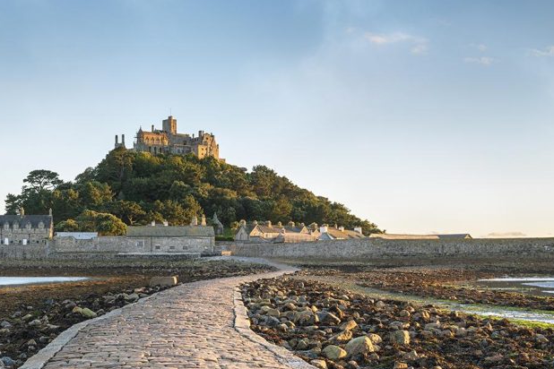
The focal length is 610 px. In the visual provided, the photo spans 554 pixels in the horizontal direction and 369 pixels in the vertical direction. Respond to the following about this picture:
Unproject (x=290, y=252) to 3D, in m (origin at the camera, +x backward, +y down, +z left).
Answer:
(-66.22, 7.39, -1.44)

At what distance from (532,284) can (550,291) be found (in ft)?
18.8

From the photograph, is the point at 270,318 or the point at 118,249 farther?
the point at 118,249

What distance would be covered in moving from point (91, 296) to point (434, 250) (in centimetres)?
4109

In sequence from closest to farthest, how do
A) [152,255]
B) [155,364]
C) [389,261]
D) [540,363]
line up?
[155,364] → [540,363] → [389,261] → [152,255]

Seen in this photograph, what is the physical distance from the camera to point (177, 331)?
35.3 feet

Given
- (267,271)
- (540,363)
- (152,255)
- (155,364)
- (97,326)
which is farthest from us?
(152,255)

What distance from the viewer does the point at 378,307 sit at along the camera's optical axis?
56.1ft

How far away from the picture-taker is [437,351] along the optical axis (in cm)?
1062

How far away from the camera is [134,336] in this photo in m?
10.2

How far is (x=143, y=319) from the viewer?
1263 cm

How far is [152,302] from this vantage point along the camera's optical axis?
1644cm

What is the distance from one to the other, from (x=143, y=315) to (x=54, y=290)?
1486 centimetres

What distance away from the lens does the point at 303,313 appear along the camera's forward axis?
13552 mm

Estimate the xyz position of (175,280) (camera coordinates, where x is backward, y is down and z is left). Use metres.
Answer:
(-25.00, 4.03, 4.24)

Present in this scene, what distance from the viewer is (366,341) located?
10106 millimetres

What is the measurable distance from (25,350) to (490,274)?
3717 centimetres

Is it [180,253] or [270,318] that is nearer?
[270,318]

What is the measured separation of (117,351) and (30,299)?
14266mm

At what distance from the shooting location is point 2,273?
4748 cm

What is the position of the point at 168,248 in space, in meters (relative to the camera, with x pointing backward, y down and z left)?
(-72.10, 7.73, 13.06)

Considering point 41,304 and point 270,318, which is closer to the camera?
point 270,318

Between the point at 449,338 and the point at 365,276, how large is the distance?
83.1 feet
